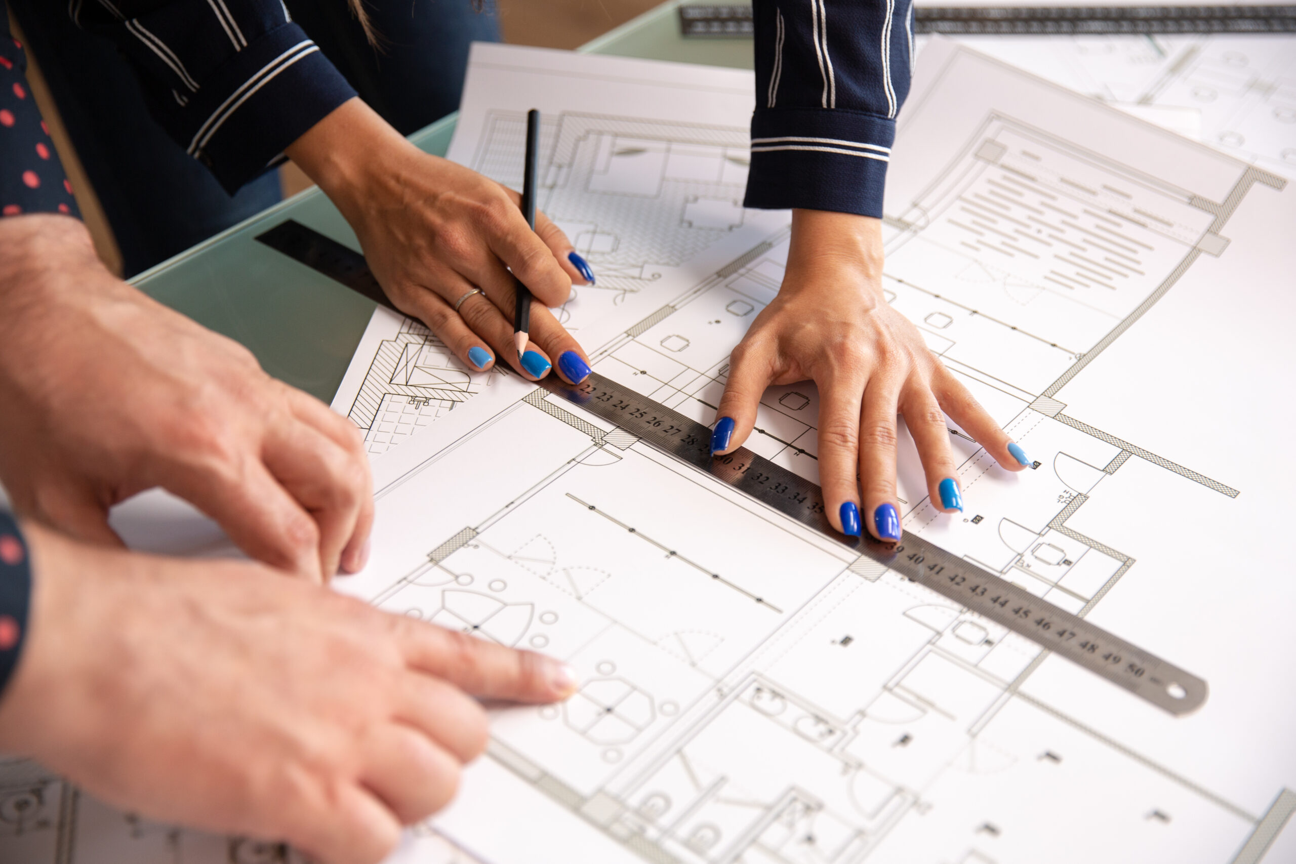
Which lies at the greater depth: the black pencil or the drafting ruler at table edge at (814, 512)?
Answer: The black pencil.
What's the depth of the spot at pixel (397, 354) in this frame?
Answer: 65.5 cm.
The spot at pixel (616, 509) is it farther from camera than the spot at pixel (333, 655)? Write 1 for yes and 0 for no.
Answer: 1
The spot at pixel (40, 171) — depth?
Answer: 56.6 cm.
